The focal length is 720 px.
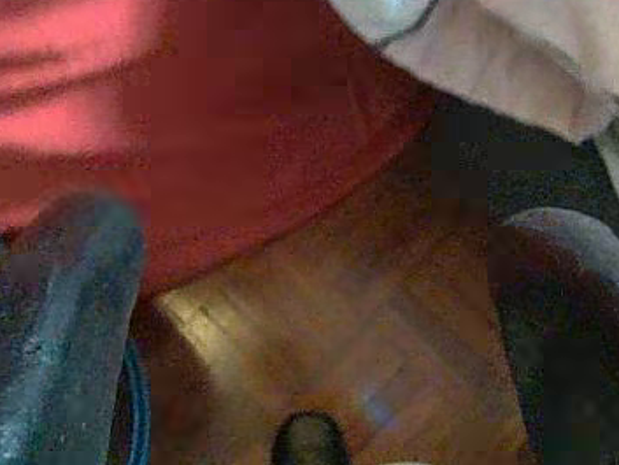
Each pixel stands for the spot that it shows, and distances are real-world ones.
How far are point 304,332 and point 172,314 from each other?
127mm

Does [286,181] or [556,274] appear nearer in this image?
[556,274]

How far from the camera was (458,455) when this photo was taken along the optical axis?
2.177 ft

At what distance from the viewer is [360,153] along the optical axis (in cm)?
54.6

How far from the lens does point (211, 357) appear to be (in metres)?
0.67

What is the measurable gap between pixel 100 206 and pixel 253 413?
0.60 metres

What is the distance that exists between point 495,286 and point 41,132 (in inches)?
9.89

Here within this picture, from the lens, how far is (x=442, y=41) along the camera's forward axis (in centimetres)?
32.5

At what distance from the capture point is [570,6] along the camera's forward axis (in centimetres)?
28.4

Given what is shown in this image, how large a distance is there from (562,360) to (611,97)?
0.875 feet

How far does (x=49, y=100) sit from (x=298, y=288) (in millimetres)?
427

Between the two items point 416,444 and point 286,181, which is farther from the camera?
point 416,444

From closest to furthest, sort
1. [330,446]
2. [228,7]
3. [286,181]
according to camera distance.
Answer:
1. [228,7]
2. [286,181]
3. [330,446]

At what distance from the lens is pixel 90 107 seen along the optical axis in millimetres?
309

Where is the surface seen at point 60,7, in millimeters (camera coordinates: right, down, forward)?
(-86, -77, 234)

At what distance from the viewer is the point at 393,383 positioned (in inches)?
26.57

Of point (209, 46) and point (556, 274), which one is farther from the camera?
point (209, 46)

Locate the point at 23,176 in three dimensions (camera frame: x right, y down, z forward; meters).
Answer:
(-0.142, -0.027, 0.338)

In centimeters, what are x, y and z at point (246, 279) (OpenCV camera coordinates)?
(-6.4, 4.6, 68.5)

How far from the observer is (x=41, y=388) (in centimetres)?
6.2

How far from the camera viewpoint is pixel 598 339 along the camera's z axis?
0.08m

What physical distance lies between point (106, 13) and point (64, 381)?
0.721 feet

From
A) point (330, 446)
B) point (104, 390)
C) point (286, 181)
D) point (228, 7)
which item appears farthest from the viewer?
point (330, 446)
